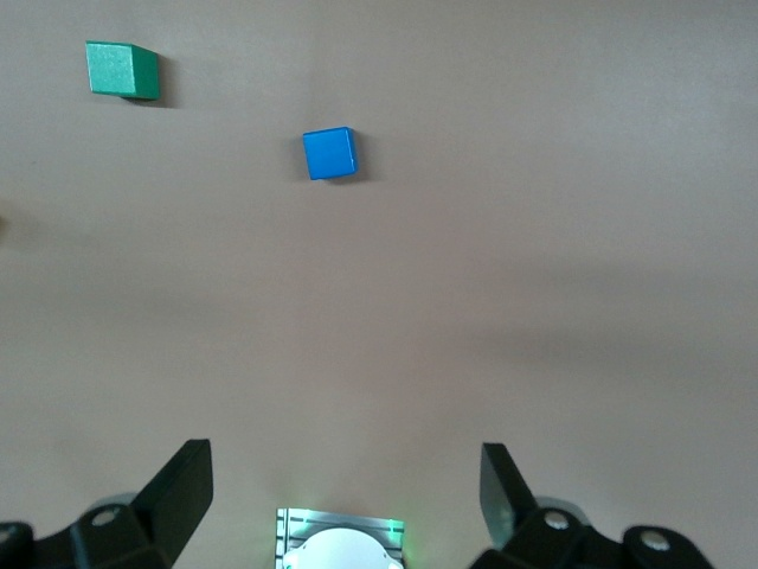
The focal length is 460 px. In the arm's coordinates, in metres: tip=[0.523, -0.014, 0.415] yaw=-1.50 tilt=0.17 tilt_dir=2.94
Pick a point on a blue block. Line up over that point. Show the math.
Blue block: pixel (329, 148)
Going straight down, the gripper lands at: (385, 241)
Gap right in the picture ≈ -0.055 m
Gap up in the picture ≈ 0.109 m
Picture right, in the arm's axes = (cos(yaw), sin(yaw)) = (cos(-1.50), sin(-1.50)) = (0.071, -0.997)
Picture up, in the arm's axes = (-sin(yaw), cos(yaw)) = (0.997, 0.071)
Move = gap right × picture right + gap up × picture up = -0.055 × (0.071, -0.997) + 0.109 × (0.997, 0.071) = (0.105, 0.063) m
Goal = tip + move = (0.523, -0.014) + (0.105, 0.063) = (0.628, 0.049) m
Length of the move = √(0.105² + 0.063²) = 0.122 m
Already lined up (within 0.02 m)? 0.122 ≥ 0.02, so no
